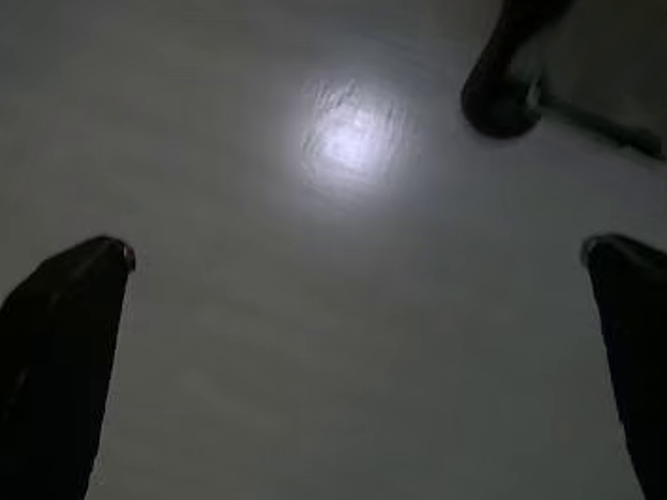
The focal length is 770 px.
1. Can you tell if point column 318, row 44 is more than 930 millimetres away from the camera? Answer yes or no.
No.
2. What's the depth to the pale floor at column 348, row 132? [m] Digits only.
0.587
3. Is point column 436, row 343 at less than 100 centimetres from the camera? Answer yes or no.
Yes.
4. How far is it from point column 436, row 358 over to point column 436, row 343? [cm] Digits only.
1.4
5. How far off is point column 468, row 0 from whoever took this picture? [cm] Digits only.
54.9
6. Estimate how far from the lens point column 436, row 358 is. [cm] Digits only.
65.7
